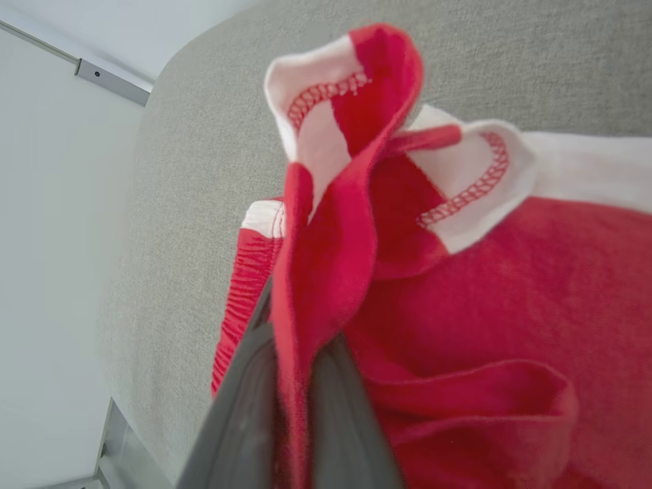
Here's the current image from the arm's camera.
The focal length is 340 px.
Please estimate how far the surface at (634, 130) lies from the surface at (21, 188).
107.0 centimeters
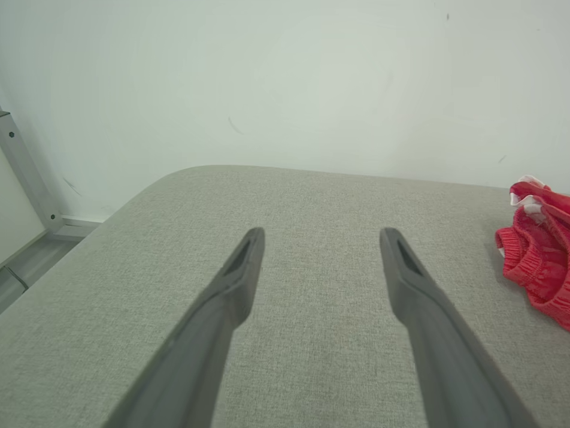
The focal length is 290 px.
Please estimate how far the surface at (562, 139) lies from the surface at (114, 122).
93.9 centimeters
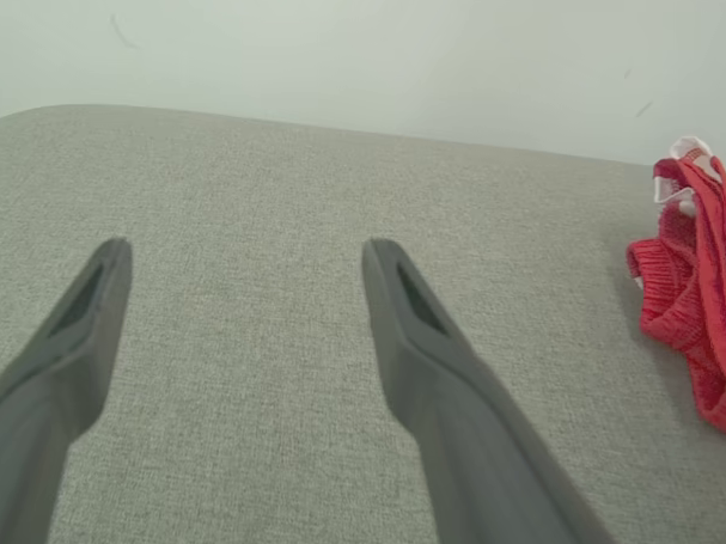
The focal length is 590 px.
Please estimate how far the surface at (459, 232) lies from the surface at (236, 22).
36.5 centimeters
